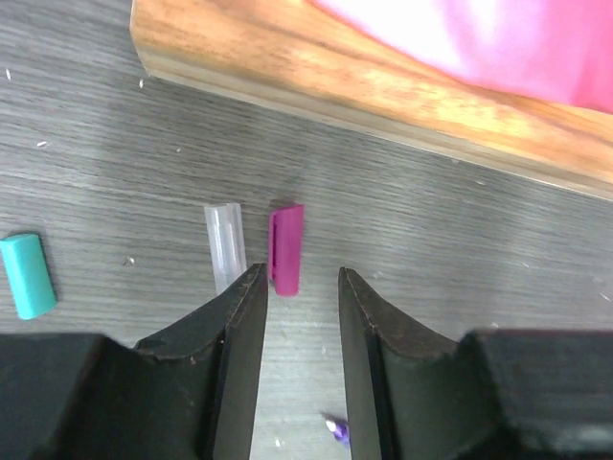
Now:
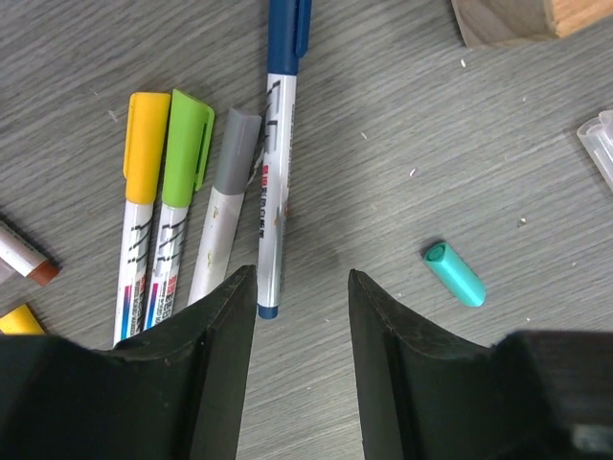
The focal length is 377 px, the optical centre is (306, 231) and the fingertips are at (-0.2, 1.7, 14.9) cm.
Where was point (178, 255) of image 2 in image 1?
out of view
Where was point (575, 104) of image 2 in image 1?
[216, 183]
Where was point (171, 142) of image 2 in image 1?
out of view
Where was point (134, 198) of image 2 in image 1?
out of view
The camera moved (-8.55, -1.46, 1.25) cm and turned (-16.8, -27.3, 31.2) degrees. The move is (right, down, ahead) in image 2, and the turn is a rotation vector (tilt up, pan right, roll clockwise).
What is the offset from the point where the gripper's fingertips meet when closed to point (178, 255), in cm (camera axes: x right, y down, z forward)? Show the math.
Same point in image 1: out of view, so can't triangulate
Depth by eye ≈ 15.5 cm
Right of the camera = (x - centre x) · depth / focal length = (178 - 306) · 15.5 / 377 = -5.3 cm
Down from the camera = (y - centre y) · depth / focal length = (255 - 231) · 15.5 / 377 = 1.0 cm
Offset = (right, down, depth) - fingertips = (-5.3, 1.0, 15.5) - (-0.2, 1.7, 14.9) = (-5.1, -0.7, 0.6) cm
Between the fingers? no
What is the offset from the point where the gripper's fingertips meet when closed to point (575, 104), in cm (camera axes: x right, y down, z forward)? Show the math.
Same point in image 1: (216, 183)
Lens distortion: small
Corrected for the turn = (216, 183) rotated by (16.8, 27.3, -31.2) degrees = (347, 77)
Parallax in x = 347 - 575 = -228 px
Pixels from centre = 347 - 306 = 41 px
Depth = (focal length · move right - pixels from centre · move ahead) / parallax = (377 · (-8.55) - 41 · 1.25) / (-228) = (-3223.35 - 51.25) / (-228) = -3274.6 / (-228) = 14.4 cm
Right of the camera = (x - centre x) · depth / focal length = (575 - 306) · 14.4 / 377 = 10.3 cm
Down from the camera = (y - centre y) · depth / focal length = (104 - 231) · 14.4 / 377 = -4.9 cm
Offset = (right, down, depth) - fingertips = (10.3, -4.9, 14.4) - (-0.2, 1.7, 14.9) = (10.5, -6.6, -0.5) cm
Between the fingers? no
